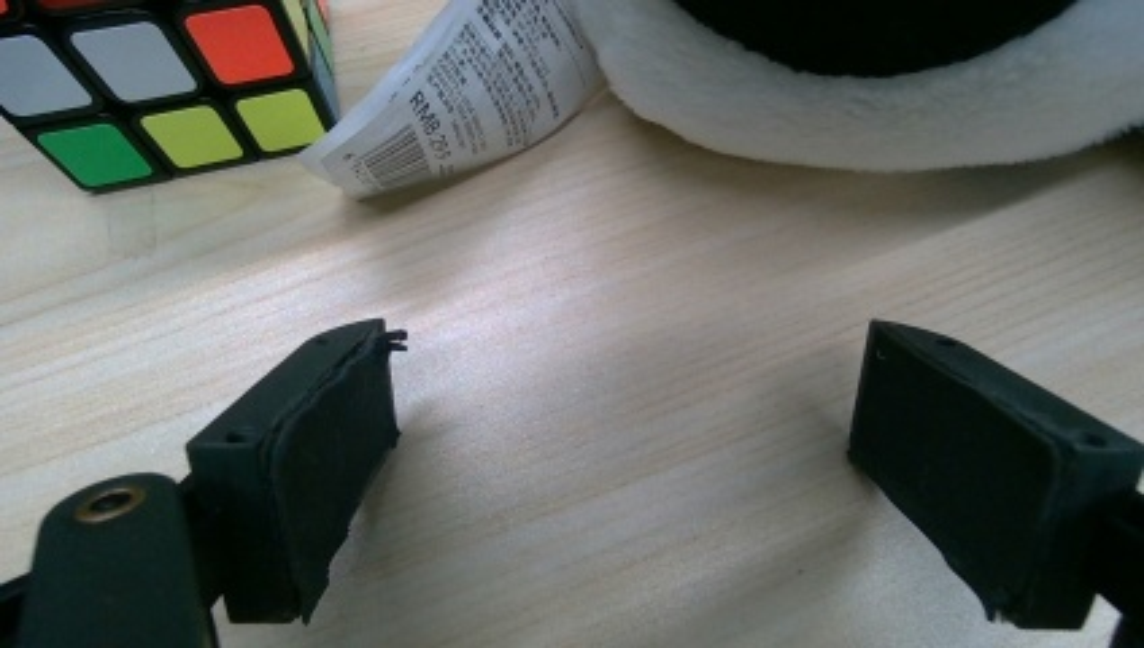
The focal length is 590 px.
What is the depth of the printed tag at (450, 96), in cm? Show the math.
True span ≈ 2.9 cm
Endpoints: (409, 55), (508, 154)
Apparent span = √((508 - 409)² + (154 - 55)²) = 140 px
Depth = focal length · true span / apparent span = 590 · 2.9 / 140 = 12.2 cm
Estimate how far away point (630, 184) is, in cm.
13.2
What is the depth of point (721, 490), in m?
0.101
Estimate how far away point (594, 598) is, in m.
0.093
